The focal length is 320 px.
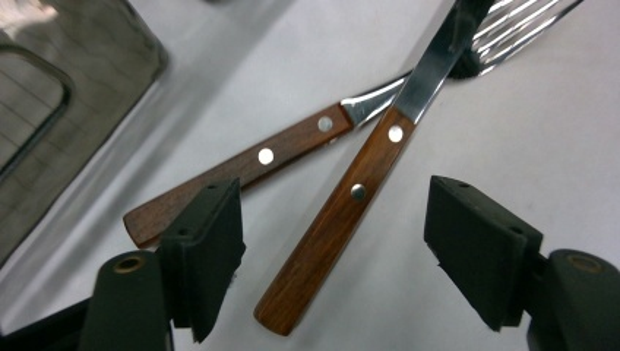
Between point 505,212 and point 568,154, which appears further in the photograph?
point 568,154

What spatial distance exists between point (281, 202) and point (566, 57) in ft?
0.461

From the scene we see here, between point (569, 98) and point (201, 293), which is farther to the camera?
point (569, 98)

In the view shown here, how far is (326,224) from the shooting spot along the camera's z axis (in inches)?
4.74

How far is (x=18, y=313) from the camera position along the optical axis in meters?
0.125

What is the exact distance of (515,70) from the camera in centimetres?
13.8

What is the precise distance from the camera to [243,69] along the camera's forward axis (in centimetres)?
13.9

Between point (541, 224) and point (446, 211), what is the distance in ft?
0.239

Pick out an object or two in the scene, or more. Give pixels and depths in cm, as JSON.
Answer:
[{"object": "fork", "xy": [249, 165], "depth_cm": 12.4}]

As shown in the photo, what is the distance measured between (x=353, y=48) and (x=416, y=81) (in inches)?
1.23

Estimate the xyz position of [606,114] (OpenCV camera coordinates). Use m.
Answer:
(0.128, -0.026, 0.135)

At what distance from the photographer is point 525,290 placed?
66 mm

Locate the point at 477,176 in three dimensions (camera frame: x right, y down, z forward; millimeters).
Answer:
(71, 0, 132)

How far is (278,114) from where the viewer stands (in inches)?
5.35

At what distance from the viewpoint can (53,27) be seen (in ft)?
0.280

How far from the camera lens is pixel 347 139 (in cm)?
13.4

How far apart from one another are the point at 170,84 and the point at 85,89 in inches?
1.43

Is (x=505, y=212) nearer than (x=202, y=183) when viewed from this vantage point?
Yes
